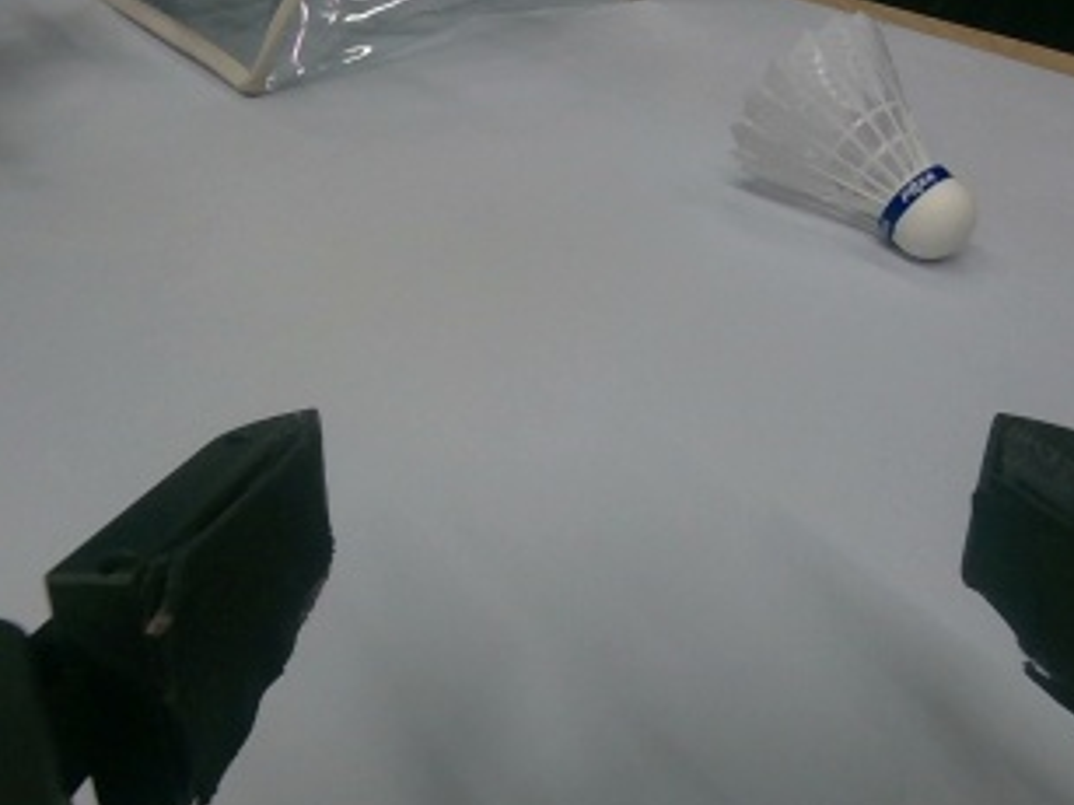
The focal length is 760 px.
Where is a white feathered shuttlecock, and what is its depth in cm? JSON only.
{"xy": [823, 131], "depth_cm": 24.6}
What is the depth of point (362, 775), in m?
0.14
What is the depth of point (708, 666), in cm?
14.8
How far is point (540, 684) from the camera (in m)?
0.15
